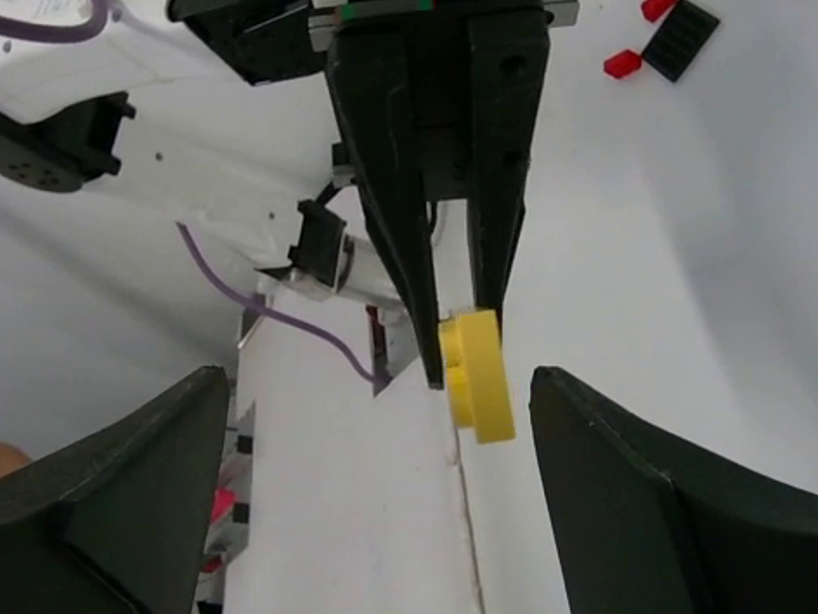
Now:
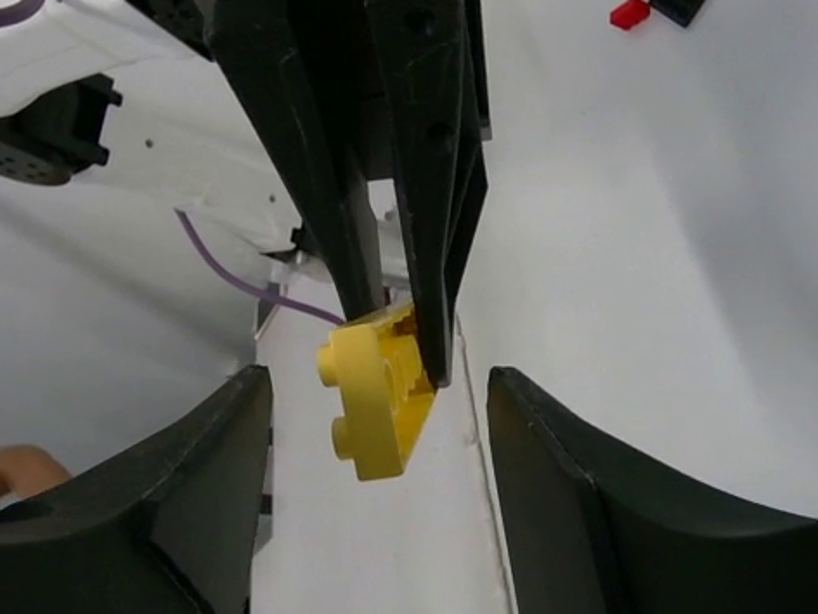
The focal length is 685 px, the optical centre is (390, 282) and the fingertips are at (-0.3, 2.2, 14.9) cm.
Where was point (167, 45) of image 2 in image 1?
[215, 69]
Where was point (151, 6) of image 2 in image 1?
[209, 32]
